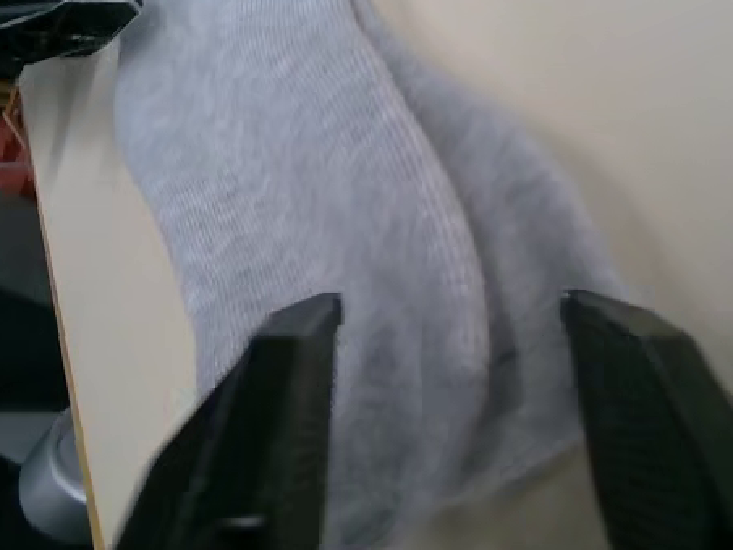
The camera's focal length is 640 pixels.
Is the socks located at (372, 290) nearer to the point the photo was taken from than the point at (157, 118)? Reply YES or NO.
YES
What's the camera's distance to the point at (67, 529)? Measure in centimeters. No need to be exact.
37 centimeters
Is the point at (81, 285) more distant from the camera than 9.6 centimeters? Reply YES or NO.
YES
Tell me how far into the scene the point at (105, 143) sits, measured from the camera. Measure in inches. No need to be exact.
10 inches
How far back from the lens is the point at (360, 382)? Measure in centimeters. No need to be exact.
11 centimeters
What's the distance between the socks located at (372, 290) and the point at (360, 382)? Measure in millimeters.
18 millimeters
